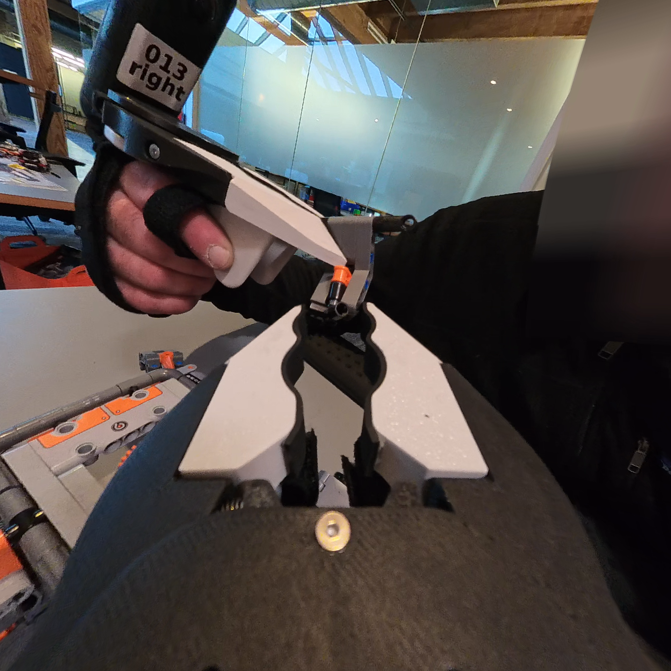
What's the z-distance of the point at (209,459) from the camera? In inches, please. 2.5 in
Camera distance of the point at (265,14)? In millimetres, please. 3422 mm
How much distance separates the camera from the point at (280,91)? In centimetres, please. 244.5 cm
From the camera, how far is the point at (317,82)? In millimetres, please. 2190 mm
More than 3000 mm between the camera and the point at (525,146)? nope
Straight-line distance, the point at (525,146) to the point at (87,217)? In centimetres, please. 199.9 cm
